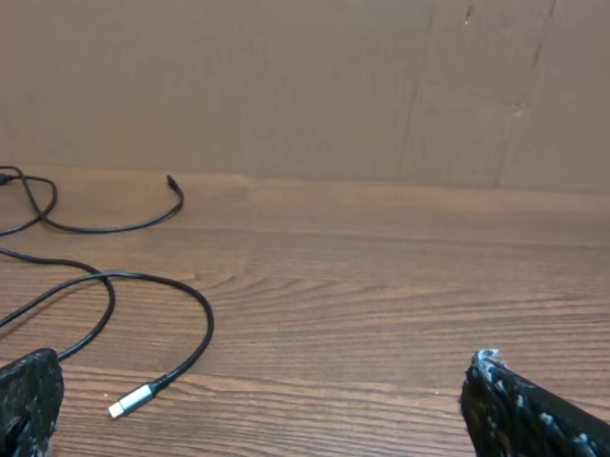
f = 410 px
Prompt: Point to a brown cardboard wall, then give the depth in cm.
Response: x=369, y=89, 57 centimeters

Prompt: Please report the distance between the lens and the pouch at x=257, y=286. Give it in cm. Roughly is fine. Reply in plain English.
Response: This photo doesn't show any pouch.

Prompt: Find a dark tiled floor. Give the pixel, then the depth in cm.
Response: I can't find the dark tiled floor in this picture.

